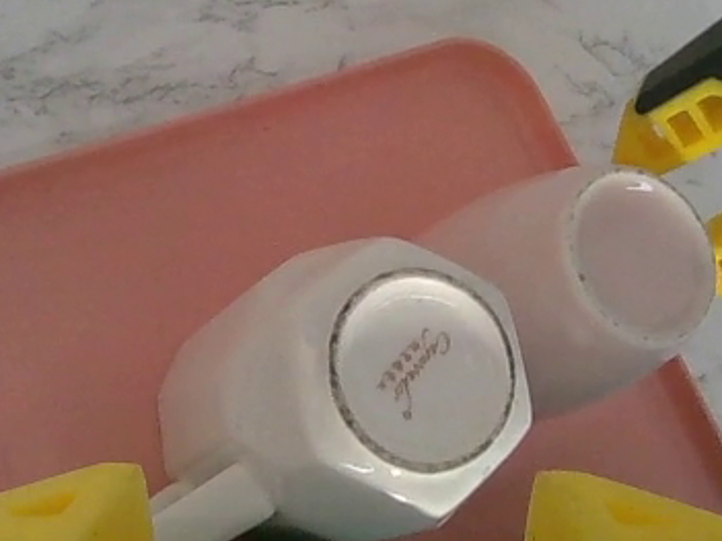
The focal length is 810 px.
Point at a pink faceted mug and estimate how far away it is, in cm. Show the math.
Position in the image: (599, 262)
Opposite edges: (524, 181), (653, 370)
Span in pixels = √((653 - 524)² + (370 - 181)²) = 229 px
Real span ≈ 6.5 cm
Distance from the camera = focal length × real span / span in pixels = 810 × 6.5 / 229 = 23.0 cm
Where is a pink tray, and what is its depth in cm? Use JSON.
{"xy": [33, 293], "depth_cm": 26.0}
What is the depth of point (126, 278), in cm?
27.2
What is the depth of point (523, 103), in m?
0.35
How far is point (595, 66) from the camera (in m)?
0.38
